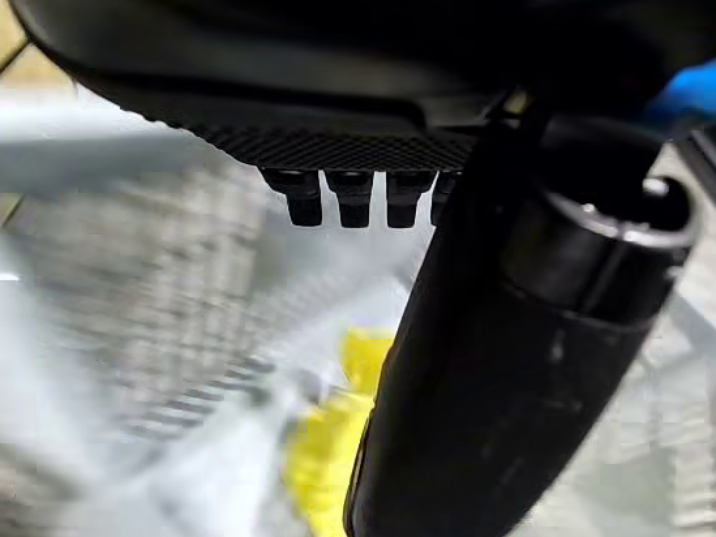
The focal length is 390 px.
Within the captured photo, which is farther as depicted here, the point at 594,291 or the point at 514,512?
the point at 514,512

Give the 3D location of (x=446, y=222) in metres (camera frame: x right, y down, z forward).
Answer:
(0.014, -0.007, 0.061)

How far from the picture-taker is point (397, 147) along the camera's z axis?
0.08m

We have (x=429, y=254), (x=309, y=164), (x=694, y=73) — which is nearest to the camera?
(x=694, y=73)

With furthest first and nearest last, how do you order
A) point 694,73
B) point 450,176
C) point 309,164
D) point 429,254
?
1. point 450,176
2. point 309,164
3. point 429,254
4. point 694,73

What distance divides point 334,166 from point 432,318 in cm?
5.6

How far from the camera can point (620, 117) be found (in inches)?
1.92

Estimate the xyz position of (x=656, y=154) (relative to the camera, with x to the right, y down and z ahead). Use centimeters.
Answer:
(3.9, -1.5, 4.9)

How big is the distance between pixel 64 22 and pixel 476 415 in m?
0.07

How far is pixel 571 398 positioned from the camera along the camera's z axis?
5.6cm

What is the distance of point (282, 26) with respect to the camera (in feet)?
0.14

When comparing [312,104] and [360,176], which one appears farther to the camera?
[360,176]

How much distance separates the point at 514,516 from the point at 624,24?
3.29 inches

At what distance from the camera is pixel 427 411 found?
0.07 metres

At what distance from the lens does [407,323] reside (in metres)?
0.07

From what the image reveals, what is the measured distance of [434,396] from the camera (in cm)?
6.4

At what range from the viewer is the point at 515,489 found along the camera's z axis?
0.07 m

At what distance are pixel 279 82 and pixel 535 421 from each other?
2.42 inches

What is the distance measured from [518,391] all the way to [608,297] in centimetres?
1.9

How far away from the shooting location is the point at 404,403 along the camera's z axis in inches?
2.76

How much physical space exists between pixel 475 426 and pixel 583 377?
20mm

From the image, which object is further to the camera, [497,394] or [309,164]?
[309,164]

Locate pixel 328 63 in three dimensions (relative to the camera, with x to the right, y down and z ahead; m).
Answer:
(-0.003, -0.024, 0.048)
